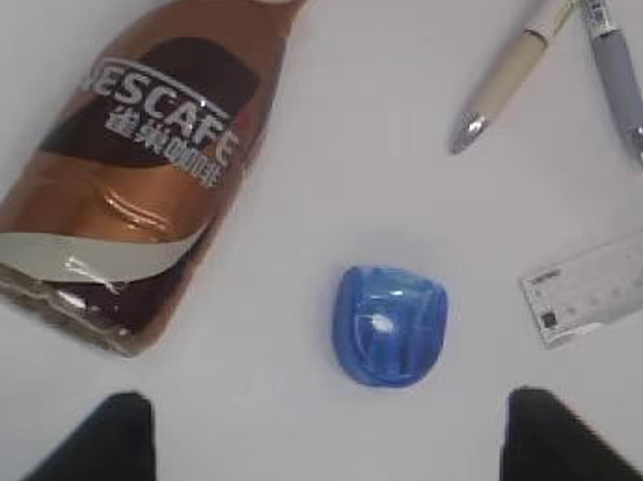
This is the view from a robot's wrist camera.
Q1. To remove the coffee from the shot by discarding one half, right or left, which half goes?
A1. Left.

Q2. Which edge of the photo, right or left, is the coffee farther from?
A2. Right.

